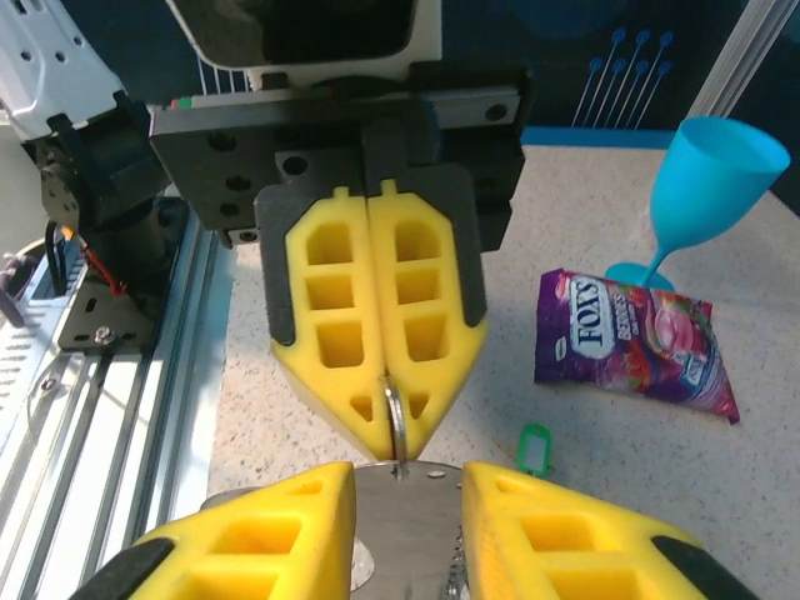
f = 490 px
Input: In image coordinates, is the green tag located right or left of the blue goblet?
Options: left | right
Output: left
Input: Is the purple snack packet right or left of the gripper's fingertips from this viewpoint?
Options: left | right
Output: right
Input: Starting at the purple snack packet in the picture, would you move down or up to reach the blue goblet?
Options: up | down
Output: up
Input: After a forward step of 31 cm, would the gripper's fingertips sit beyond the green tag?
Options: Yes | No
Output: Yes
